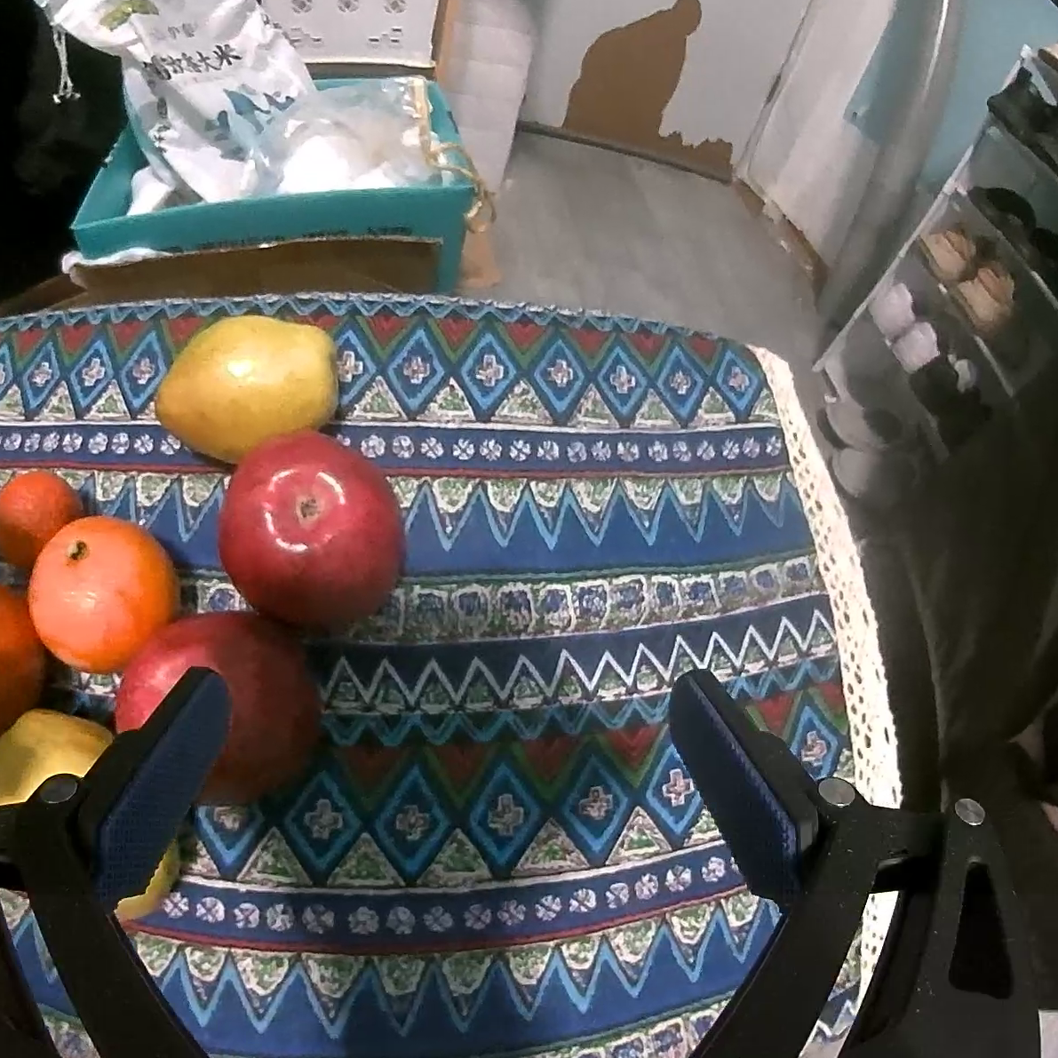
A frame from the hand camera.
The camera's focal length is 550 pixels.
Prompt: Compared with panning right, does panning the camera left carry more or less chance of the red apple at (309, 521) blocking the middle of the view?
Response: More

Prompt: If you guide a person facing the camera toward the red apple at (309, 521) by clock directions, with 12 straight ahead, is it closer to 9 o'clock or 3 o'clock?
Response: 3 o'clock

